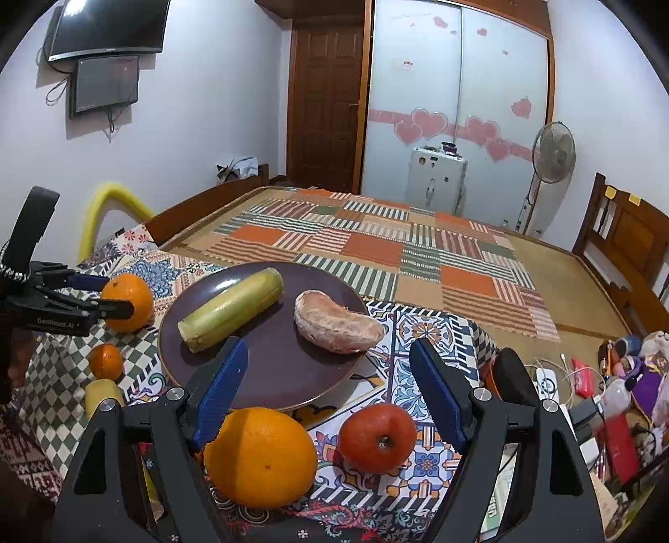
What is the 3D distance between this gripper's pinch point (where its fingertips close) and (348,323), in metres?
0.070

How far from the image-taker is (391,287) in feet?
2.069

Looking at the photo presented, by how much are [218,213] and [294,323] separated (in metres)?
0.918

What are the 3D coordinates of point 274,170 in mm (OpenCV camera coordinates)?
(-580, -1181, 2656)

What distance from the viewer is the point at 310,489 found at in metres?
0.124

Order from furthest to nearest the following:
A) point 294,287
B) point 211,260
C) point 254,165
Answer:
point 254,165, point 211,260, point 294,287

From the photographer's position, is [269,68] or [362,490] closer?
[362,490]

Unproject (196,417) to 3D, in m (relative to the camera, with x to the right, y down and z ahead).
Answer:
(-0.039, 0.042, 0.062)

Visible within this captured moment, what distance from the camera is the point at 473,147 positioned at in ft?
5.087

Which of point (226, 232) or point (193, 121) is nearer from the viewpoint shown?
point (226, 232)

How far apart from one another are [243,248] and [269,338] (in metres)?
0.596

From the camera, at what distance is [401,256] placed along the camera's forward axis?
0.765 m

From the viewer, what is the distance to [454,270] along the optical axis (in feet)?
2.364

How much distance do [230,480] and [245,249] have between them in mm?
721

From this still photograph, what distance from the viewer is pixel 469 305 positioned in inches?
22.80

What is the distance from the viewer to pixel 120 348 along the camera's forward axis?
7.74 inches

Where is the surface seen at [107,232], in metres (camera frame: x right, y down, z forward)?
(-1.143, -0.234, 0.973)

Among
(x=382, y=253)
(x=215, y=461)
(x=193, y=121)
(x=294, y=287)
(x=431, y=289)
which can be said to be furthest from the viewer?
(x=193, y=121)

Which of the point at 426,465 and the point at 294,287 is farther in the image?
the point at 294,287

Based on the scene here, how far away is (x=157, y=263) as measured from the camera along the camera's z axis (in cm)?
34.2

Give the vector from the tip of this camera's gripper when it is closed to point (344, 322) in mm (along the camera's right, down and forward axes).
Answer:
(13, -2, 69)

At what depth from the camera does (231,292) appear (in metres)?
0.219

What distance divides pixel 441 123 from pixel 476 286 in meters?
1.544

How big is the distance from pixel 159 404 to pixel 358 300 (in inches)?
8.07

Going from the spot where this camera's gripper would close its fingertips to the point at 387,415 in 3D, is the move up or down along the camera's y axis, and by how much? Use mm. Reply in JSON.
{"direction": "down", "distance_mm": 42}

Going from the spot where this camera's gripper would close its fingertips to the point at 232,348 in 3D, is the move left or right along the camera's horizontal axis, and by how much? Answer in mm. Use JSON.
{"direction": "left", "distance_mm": 39}

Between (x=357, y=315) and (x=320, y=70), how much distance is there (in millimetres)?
2820
